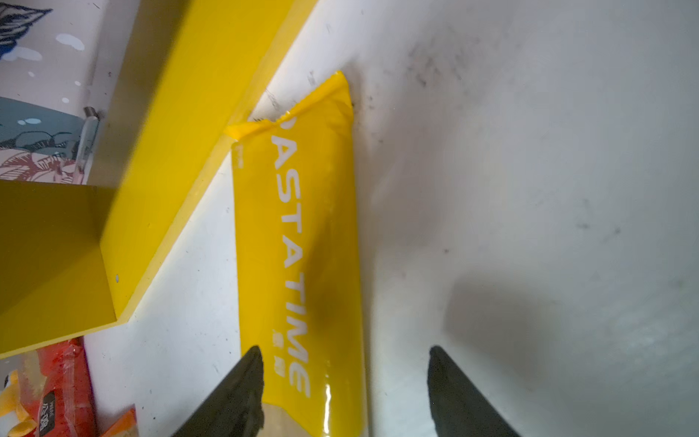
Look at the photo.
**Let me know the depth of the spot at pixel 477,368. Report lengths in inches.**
3.9 inches.

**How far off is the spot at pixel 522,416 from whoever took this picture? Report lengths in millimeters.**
92 millimeters.

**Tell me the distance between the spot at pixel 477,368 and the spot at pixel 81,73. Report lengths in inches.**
24.4 inches.

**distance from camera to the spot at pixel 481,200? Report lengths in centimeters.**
9.7 centimeters.

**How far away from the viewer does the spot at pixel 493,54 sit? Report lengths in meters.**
0.094 meters.

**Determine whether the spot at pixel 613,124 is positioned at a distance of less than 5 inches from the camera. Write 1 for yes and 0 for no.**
1

